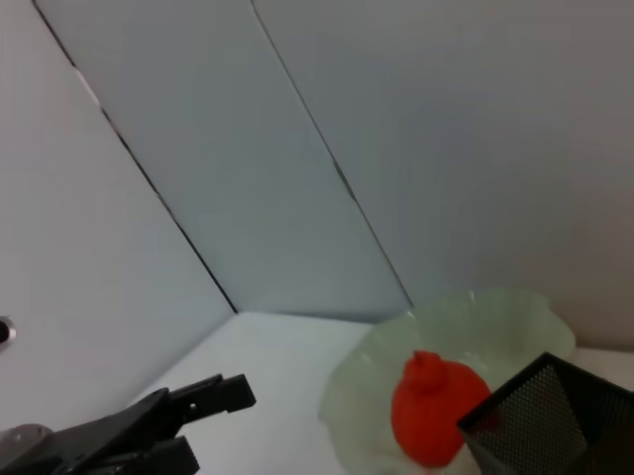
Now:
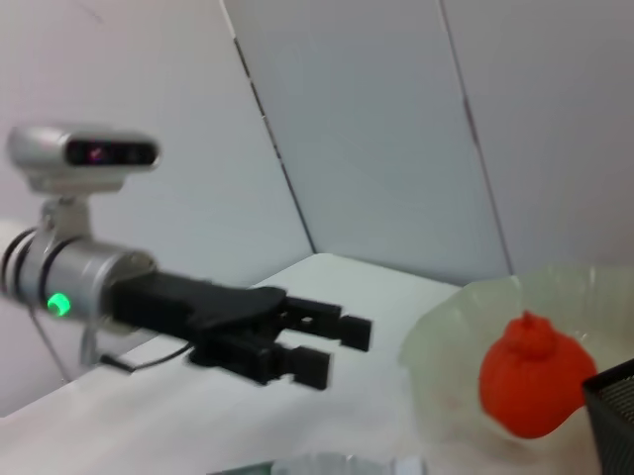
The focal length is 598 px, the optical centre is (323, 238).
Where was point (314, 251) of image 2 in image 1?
[235, 311]
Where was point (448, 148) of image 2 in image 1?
[329, 205]
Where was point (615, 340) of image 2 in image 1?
[501, 353]
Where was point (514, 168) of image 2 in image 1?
[388, 216]
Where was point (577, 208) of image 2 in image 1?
[445, 242]
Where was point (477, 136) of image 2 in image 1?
[351, 192]
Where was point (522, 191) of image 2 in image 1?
[399, 234]
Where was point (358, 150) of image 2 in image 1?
[252, 216]
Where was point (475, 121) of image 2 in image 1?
[345, 179]
